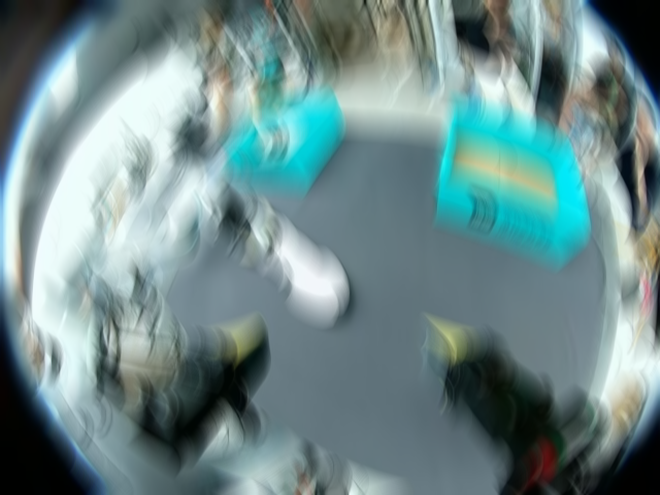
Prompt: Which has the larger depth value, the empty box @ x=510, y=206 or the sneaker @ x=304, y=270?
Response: sneaker

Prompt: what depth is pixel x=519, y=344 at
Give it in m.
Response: 0.316

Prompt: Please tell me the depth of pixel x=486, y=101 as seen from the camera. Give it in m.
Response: 1.001

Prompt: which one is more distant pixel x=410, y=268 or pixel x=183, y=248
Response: pixel x=183, y=248

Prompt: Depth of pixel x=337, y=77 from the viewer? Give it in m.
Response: 2.706

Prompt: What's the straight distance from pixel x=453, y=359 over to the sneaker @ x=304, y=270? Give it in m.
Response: 0.416

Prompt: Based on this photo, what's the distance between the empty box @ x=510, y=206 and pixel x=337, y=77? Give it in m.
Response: 3.711

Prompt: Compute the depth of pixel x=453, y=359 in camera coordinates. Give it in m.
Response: 0.080

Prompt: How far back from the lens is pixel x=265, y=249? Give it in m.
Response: 0.530

